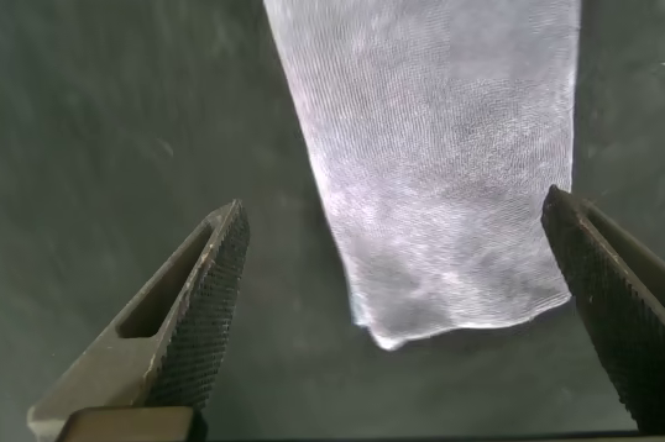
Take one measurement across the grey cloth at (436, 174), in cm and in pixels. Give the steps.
Real size ~ 11.6 cm
Edges: (315, 174), (570, 174)
Size in the image = 570 - 315 = 255 px
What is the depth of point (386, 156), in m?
0.164
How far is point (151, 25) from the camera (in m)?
0.146
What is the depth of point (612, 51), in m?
0.170
